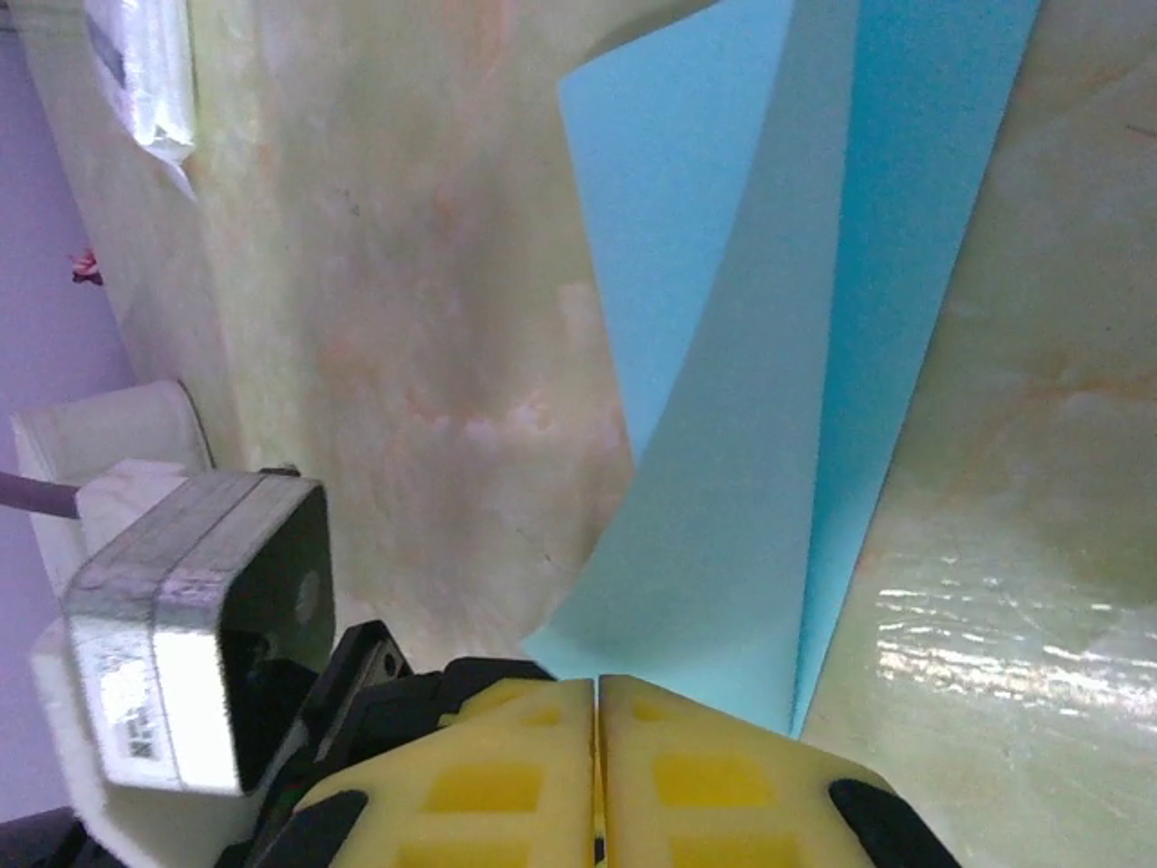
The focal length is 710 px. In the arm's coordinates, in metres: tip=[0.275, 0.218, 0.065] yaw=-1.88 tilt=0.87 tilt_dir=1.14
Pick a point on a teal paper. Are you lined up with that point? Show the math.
Teal paper: pixel (700, 550)
Going straight down, the gripper lands at: (810, 576)
Error right in the image: about -0.022 m
Error up in the image: about -0.002 m
Image right, in the arm's axes = (cos(yaw), sin(yaw)) = (cos(-1.88), sin(-1.88)) = (-0.304, -0.953)
Image up, in the arm's axes = (-sin(yaw), cos(yaw)) = (0.953, -0.304)
Move = error right * image right + error up * image up = -0.022 * (-0.304, -0.953) + (-0.002) * (0.953, -0.304) = (0.005, 0.022) m
New position = tip + move = (0.275, 0.218) + (0.005, 0.022) = (0.280, 0.240) m
Length of the move = sqrt(0.005^2 + 0.022^2) = 0.023 m
Lined up (within 0.02 m)? 0.023 >= 0.02, so no
